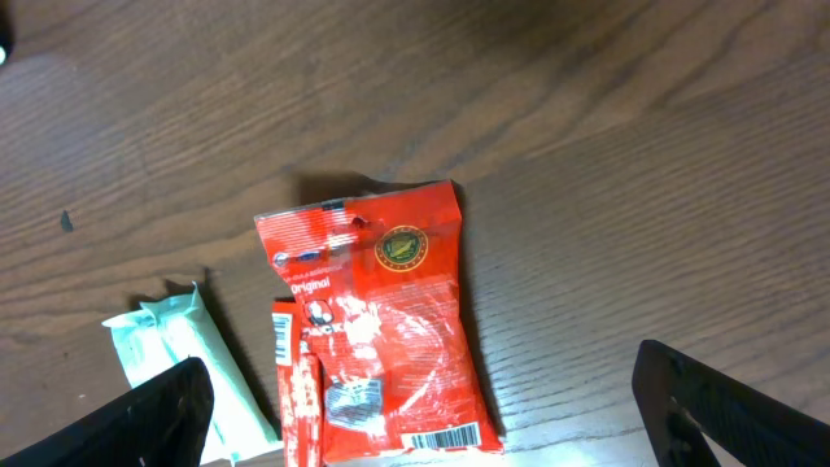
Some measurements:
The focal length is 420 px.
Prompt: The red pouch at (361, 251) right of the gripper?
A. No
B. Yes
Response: A.

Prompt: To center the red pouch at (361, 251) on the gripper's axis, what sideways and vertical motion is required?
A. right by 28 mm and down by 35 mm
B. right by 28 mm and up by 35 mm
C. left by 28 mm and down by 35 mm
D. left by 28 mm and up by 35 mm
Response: C.

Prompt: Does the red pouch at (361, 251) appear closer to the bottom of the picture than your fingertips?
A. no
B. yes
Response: A.

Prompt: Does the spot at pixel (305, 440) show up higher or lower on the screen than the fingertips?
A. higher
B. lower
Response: B.

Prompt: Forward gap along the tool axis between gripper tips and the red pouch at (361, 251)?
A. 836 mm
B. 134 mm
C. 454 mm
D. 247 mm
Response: B.

